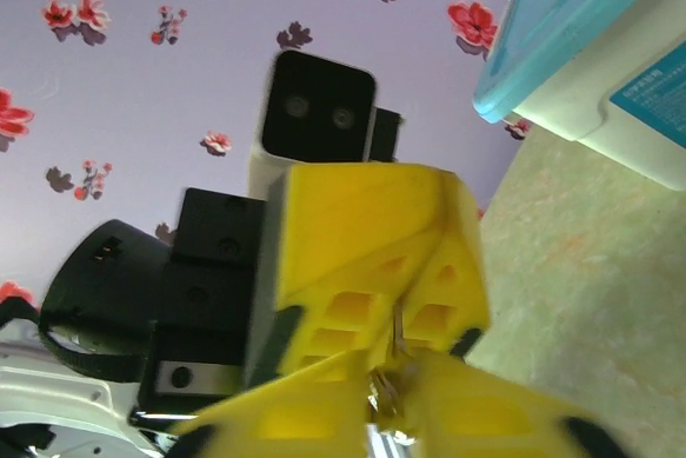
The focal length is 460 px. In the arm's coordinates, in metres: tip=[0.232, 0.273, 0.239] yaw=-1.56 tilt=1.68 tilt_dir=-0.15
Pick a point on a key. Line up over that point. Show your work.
Key: pixel (399, 323)
Spot straight below the gripper: (388, 371)
Error right in the picture: about 0.008 m
Error up in the picture: about 0.004 m
Picture right, in the arm's axes = (cos(yaw), sin(yaw)) = (cos(-1.56), sin(-1.56)) = (0.011, -1.000)
Picture up, in the arm's axes = (-sin(yaw), cos(yaw)) = (1.000, 0.011)
Move = error right * picture right + error up * picture up = 0.008 * (0.011, -1.000) + 0.004 * (1.000, 0.011) = (0.004, -0.008) m
Target = tip + move = (0.232, 0.273) + (0.004, -0.008) = (0.236, 0.265) m
Length of the move = sqrt(0.004^2 + (-0.008)^2) = 0.009 m
Already lined up (within 0.02 m)? 0.009 < 0.02, so yes
